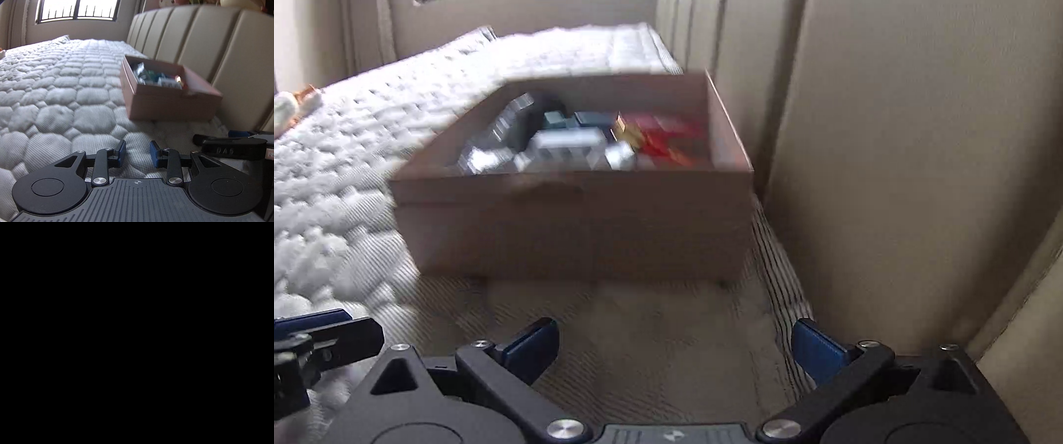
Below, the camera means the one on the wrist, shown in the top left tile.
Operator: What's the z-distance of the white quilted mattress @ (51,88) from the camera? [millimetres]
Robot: 256 mm
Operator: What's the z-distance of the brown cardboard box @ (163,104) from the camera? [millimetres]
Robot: 217 mm
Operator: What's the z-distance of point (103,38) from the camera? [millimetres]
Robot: 1817 mm
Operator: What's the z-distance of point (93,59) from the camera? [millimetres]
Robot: 491 mm
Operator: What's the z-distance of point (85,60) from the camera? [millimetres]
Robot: 472 mm
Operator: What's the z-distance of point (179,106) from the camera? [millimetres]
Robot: 227 mm
